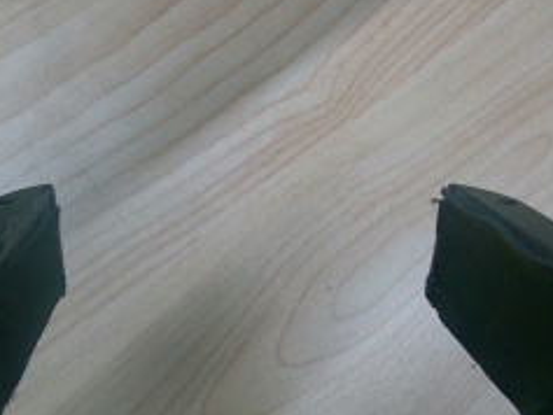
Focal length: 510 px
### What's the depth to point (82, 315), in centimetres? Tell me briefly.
Point (82, 315) appears at a camera distance of 13.9 cm.

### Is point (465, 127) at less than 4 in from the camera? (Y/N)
N

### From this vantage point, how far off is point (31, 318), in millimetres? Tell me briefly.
Along the camera's viewing axis, point (31, 318) is 80 mm out.

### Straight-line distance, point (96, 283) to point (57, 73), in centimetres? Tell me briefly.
Measured in 3D, the distance from point (96, 283) to point (57, 73) is 7.1 cm.

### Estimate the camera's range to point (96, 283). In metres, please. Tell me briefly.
The distance between the lens and point (96, 283) is 0.143 m.

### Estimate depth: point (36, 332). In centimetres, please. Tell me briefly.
The distance from the camera to point (36, 332) is 8.2 cm.

